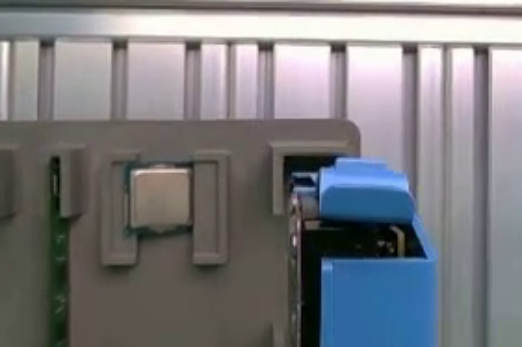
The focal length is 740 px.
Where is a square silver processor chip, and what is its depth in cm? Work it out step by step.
Location: (162, 190)
Endpoints: (159, 167), (159, 231)
Size in pixels = 231 - 167 = 64 px
Actual size: about 3.3 cm
Distance from the camera = focal length * actual size / size in pixels = 740 * 3.3 / 64 = 38.2 cm
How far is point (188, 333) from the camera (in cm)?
38.8
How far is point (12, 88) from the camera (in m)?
0.397
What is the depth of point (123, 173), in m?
0.380
